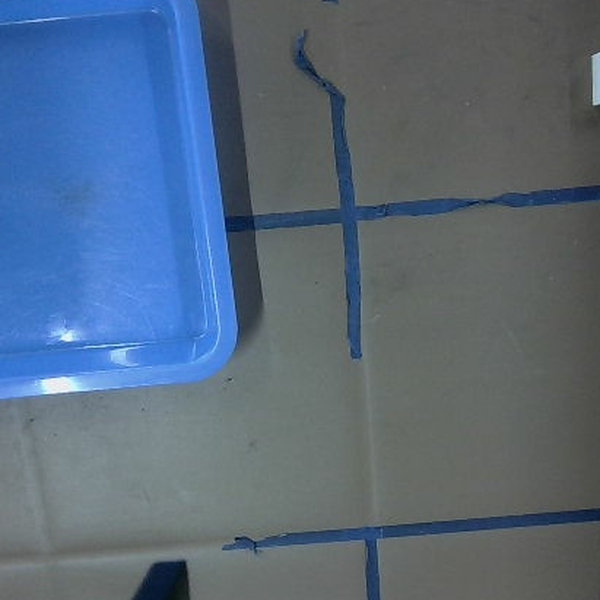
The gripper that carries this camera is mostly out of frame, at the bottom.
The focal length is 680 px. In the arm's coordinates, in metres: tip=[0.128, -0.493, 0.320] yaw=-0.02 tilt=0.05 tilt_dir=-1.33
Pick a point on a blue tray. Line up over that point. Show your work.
Blue tray: pixel (51, 254)
Where the gripper would land: (354, 338)
Gap right in the image ≈ -0.206 m
Gap up in the image ≈ 0.065 m
Image right, in the arm's axes = (cos(yaw), sin(yaw)) = (cos(-0.02), sin(-0.02)) = (1.000, -0.020)
Image up, in the arm's axes = (-sin(yaw), cos(yaw)) = (0.020, 1.000)
Move = gap right · image right + gap up · image up = -0.206 · (1.000, -0.020) + 0.065 · (0.020, 1.000) = (-0.205, 0.069) m
New position = tip + move = (0.128, -0.493) + (-0.205, 0.069) = (-0.077, -0.424) m
Length of the move = √((-0.205)² + 0.069²) = 0.216 m
Lined up already (within 0.02 m)? 0.216 ≥ 0.02, so no
